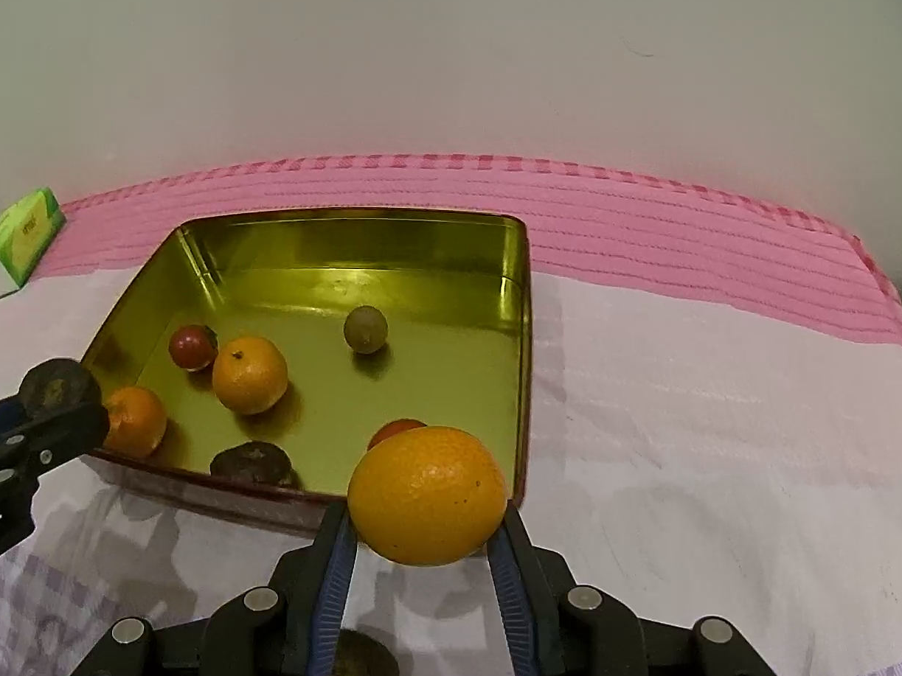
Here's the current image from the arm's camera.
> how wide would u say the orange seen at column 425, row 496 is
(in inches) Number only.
1.4
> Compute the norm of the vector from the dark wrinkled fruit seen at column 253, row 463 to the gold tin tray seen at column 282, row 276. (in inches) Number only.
6.2
